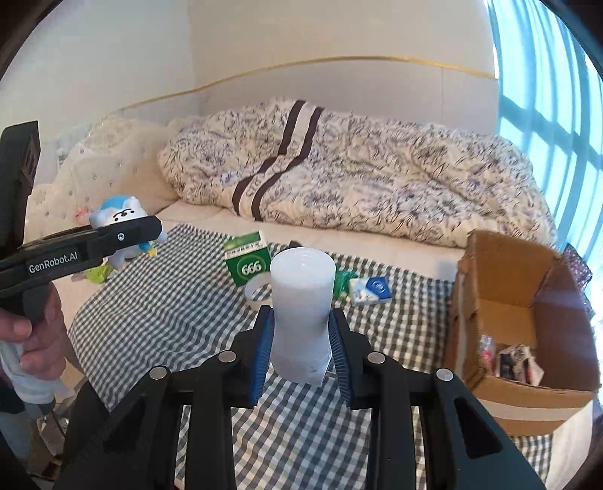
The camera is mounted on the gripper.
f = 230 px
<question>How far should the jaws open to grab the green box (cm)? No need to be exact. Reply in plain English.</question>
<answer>I'd say 9 centimeters.</answer>
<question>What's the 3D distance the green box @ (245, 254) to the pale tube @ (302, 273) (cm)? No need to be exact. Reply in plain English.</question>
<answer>~36 centimeters</answer>
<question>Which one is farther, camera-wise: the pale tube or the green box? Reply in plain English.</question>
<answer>The green box lies farther out.</answer>
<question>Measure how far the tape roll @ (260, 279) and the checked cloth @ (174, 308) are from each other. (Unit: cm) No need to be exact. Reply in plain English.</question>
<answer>Around 21 centimeters, point to point.</answer>
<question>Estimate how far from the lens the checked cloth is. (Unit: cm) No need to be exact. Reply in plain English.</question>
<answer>Approximately 45 centimeters.</answer>
